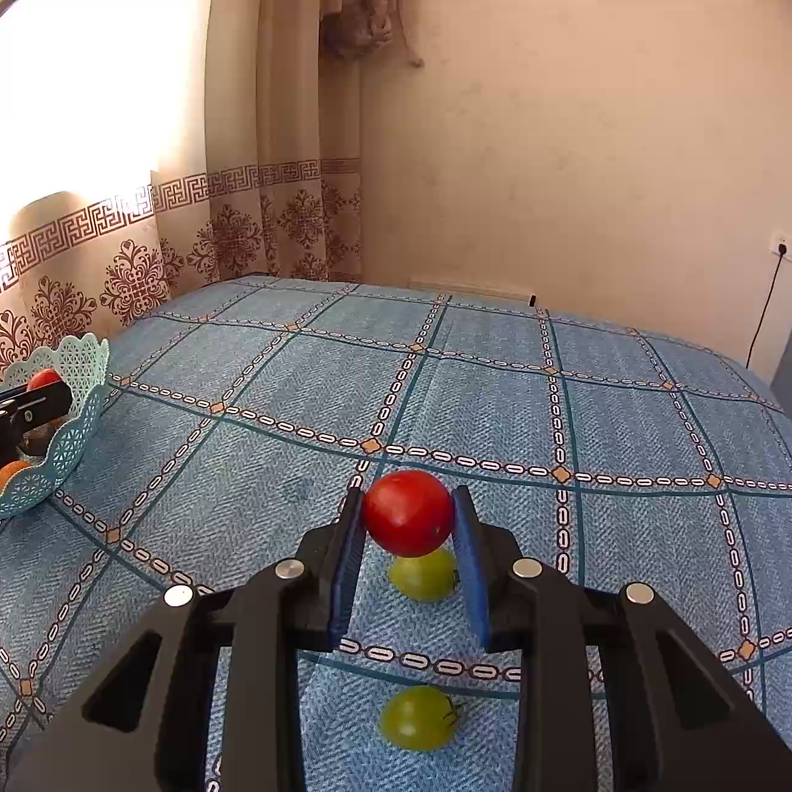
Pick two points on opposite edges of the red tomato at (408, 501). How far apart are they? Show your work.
Actual size ≈ 2.8 cm
Opposite edges: (408, 470), (408, 557)
Apparent size = 557 - 470 = 87 px
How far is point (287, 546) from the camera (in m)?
0.19
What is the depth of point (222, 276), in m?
0.61
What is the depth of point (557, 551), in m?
0.18
